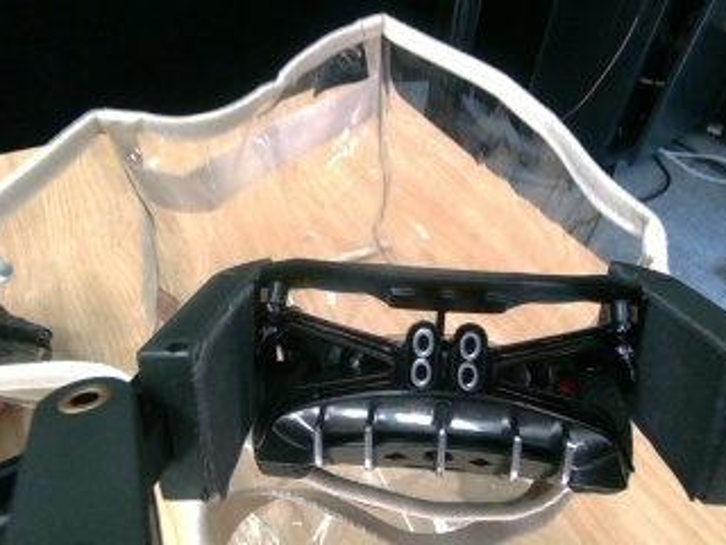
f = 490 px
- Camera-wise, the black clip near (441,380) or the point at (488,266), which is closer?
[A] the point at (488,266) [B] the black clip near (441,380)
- B
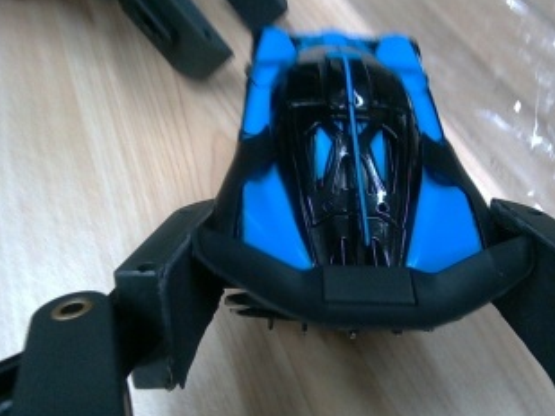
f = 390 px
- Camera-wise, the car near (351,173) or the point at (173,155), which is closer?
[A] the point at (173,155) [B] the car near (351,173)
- B
